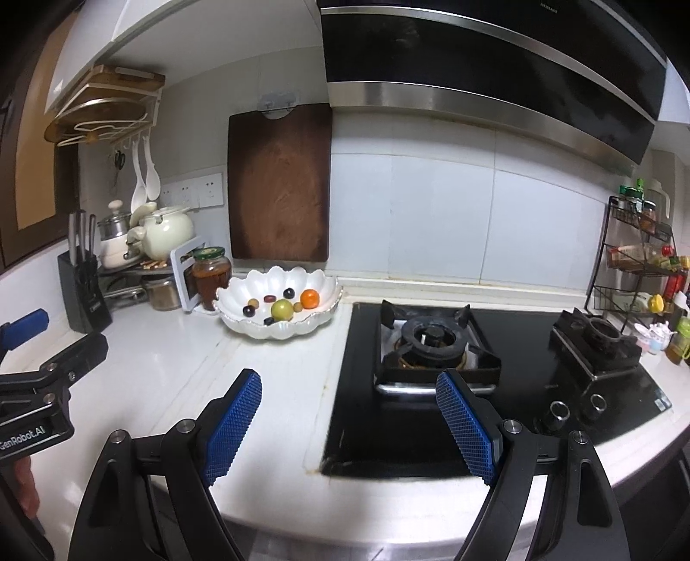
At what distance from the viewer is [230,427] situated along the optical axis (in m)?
0.079

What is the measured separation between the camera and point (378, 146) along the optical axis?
54.7cm

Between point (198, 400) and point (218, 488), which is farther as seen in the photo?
point (198, 400)

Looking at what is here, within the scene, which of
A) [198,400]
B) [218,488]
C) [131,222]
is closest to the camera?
[218,488]

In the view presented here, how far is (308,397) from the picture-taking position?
1.252 ft

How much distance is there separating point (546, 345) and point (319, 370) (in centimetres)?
49.7

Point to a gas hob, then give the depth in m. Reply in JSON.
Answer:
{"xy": [436, 341], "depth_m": 0.436}

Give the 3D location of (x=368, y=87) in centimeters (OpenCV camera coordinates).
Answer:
(3.7, -40.3, 39.7)

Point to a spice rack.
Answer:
[638,259]

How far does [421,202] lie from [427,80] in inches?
11.66

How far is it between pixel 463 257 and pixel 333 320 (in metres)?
0.371

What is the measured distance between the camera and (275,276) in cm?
67.6

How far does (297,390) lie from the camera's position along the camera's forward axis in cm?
39.3

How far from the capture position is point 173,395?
13.76 inches

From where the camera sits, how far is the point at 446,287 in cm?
66.7

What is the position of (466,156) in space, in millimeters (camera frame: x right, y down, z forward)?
(283, -337, 528)

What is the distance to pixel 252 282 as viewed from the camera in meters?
0.645

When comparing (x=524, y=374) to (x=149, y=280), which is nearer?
(x=524, y=374)

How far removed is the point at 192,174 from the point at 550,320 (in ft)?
3.542
